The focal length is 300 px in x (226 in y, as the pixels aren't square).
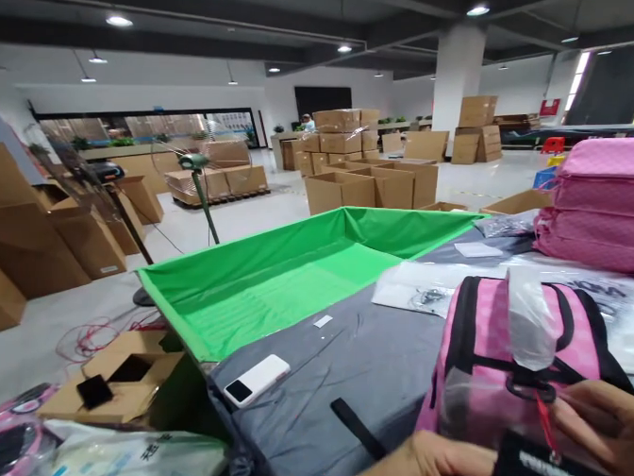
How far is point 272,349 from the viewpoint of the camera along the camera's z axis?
817 mm

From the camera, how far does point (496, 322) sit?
32.2 cm

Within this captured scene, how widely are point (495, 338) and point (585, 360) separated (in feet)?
0.240

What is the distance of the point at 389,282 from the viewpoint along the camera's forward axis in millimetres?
1076

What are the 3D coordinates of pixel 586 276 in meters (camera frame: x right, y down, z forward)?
(0.979, 0.184, 1.030)

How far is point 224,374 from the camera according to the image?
76.7 centimetres

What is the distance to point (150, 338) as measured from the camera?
1.433 meters

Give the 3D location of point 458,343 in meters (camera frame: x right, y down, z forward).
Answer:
(0.155, 0.152, 0.323)

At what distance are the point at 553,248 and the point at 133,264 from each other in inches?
132.05

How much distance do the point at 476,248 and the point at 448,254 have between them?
14.7 cm

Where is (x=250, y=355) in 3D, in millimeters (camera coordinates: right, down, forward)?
(-172, 406, 805)

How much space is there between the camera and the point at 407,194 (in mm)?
3141

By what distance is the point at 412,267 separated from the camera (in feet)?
3.814

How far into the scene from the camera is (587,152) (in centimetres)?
90.6

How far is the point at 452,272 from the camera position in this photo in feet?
3.699

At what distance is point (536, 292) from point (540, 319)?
0.133ft
